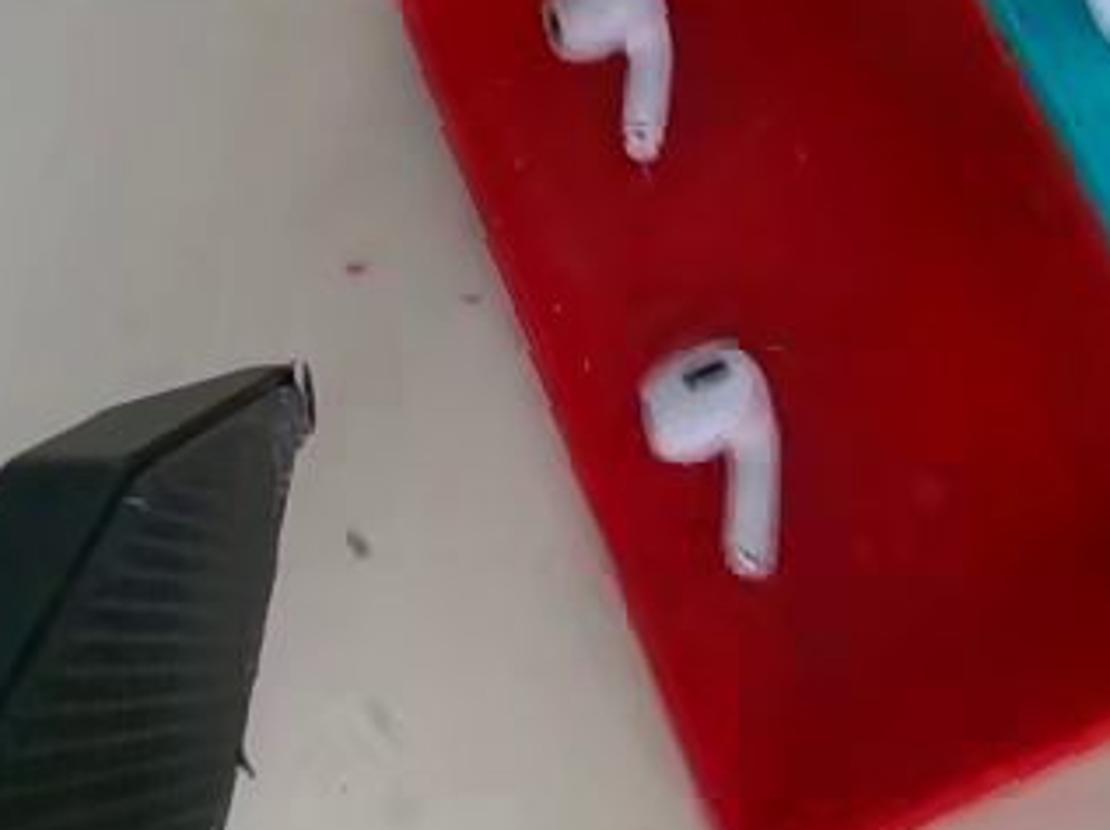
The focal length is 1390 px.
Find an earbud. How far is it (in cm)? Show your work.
Location: (705, 397)
Endpoints: (693, 347), (743, 576)
Span in pixels = √((743 - 693)² + (576 - 347)²) = 234 px
Physical span ≈ 3.5 cm
Distance from the camera = focal length · physical span / span in pixels = 1390 · 3.5 / 234 = 20.8 cm
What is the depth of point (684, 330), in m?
0.22
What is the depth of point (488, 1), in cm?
23.6
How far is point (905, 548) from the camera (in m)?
0.21
